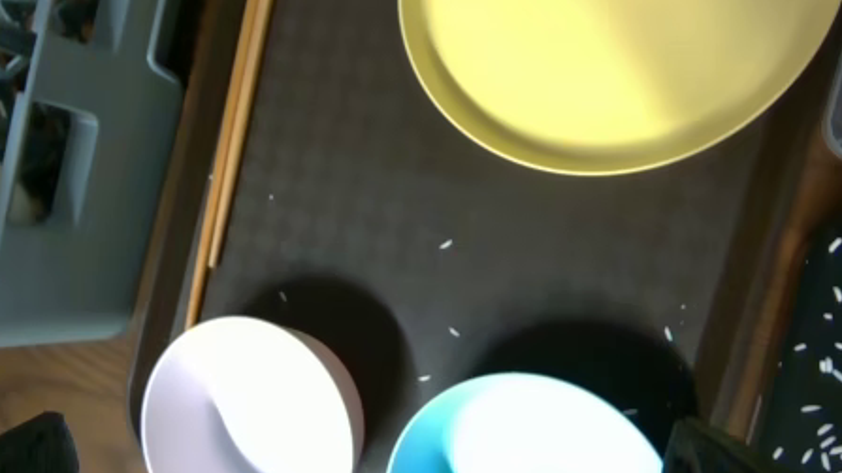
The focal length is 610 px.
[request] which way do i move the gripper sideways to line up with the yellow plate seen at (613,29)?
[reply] Right.
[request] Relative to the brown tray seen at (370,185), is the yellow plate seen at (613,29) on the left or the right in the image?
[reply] Right.
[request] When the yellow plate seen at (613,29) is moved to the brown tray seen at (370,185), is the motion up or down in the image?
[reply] Down.
